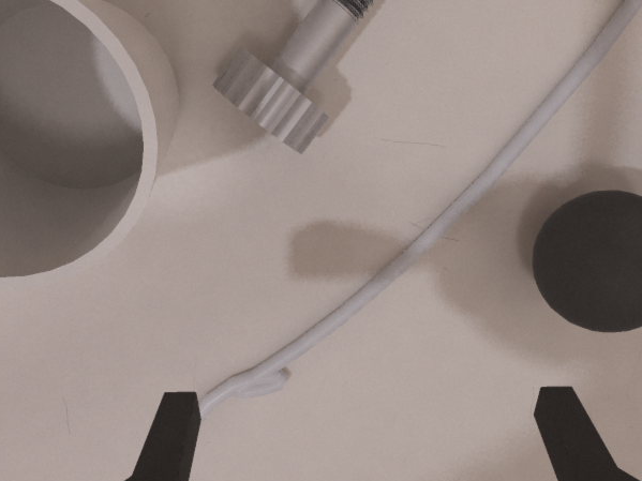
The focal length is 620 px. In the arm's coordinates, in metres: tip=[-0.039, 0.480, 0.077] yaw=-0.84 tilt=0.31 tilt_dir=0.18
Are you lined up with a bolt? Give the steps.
Bolt: at (295, 69)
Where the gripper would land: (306, 260)
Error right in the image ~ -0.006 m
Error up in the image ~ 0.077 m
Image right, in the arm's axes = (cos(yaw), sin(yaw)) = (cos(-0.84), sin(-0.84)) = (0.667, -0.745)
Image up, in the arm's axes = (-sin(yaw), cos(yaw)) = (0.745, 0.667)
Move = error right * image right + error up * image up = -0.006 * (0.667, -0.745) + 0.077 * (0.745, 0.667) = (0.053, 0.056) m
New position = tip + move = (-0.039, 0.480) + (0.053, 0.056) = (0.014, 0.536) m
Distance to move = sqrt(0.053**2 + 0.056**2) = 0.077 m
Lined up (within 0.02 m)? 0.077 >= 0.02, so no
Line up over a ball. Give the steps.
Ball: at (607, 260)
Where the gripper would land: (306, 260)
Error right in the image ~ 0.101 m
Error up in the image ~ 0.011 m
Image right, in the arm's axes = (cos(yaw), sin(yaw)) = (cos(-0.84), sin(-0.84)) = (0.667, -0.745)
Image up, in the arm's axes = (-sin(yaw), cos(yaw)) = (0.745, 0.667)
Move = error right * image right + error up * image up = 0.101 * (0.667, -0.745) + 0.011 * (0.745, 0.667) = (0.076, -0.068) m
New position = tip + move = (-0.039, 0.480) + (0.076, -0.068) = (0.037, 0.412) m
Distance to move = sqrt(0.076**2 + (-0.068)**2) = 0.102 m
Already lined up (within 0.02 m)? 0.102 >= 0.02, so no
